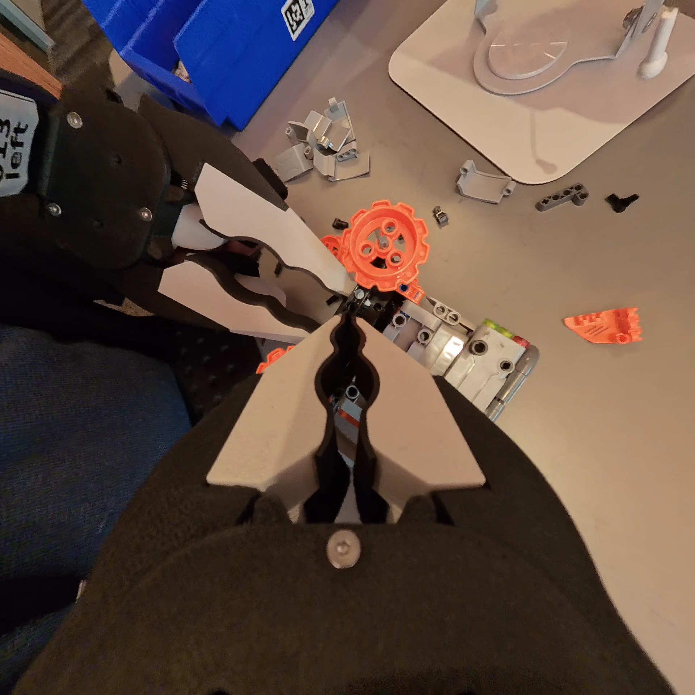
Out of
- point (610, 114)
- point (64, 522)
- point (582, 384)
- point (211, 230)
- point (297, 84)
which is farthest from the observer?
point (297, 84)

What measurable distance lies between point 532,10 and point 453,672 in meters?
0.445

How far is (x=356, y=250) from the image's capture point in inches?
5.17

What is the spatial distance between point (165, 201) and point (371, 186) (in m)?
0.213

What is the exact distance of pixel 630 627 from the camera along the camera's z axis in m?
0.182

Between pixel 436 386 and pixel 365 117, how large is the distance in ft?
1.111

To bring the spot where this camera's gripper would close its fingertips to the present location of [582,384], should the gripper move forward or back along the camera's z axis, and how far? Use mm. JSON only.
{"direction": "forward", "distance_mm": 59}

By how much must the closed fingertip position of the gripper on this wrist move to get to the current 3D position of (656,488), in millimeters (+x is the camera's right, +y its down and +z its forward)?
(201, 106, 37)

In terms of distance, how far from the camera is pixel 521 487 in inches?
2.48

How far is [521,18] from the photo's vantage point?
0.863ft

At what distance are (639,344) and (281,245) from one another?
250mm

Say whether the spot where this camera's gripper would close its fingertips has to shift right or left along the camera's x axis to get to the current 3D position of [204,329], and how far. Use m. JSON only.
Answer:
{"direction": "left", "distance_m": 0.148}

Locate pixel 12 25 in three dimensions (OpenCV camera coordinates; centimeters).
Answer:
(-300.6, -288.3, 261.4)

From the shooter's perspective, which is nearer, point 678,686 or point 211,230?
point 211,230

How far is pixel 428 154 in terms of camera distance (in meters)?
0.281

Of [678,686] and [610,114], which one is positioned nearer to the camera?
[678,686]

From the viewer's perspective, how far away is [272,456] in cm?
6.9

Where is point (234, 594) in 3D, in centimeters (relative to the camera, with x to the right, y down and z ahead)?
(-1.7, 3.7, 4.4)

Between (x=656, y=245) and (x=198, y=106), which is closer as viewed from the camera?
(x=656, y=245)

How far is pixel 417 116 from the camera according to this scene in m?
0.292

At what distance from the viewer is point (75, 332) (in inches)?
9.21

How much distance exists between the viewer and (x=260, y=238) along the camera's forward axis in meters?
0.143

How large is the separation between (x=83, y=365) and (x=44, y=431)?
58mm

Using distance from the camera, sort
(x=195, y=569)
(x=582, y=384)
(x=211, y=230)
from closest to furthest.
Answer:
1. (x=195, y=569)
2. (x=211, y=230)
3. (x=582, y=384)

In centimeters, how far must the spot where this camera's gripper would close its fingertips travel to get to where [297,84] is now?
36.2

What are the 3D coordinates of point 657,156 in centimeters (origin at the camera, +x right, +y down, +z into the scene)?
(23.5, -14.5, 22.1)
